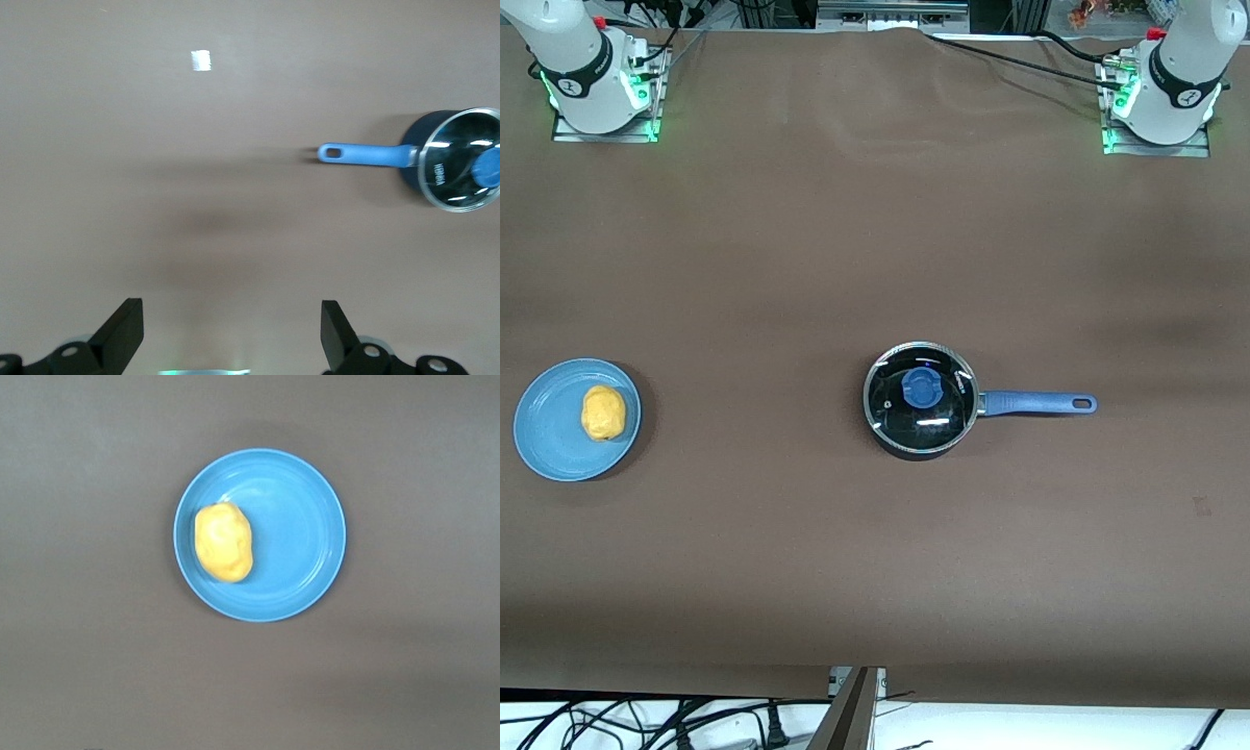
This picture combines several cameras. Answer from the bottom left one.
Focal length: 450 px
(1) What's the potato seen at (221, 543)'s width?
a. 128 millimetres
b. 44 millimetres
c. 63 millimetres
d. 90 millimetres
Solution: c.
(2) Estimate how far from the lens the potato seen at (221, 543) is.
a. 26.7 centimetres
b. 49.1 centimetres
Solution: b.
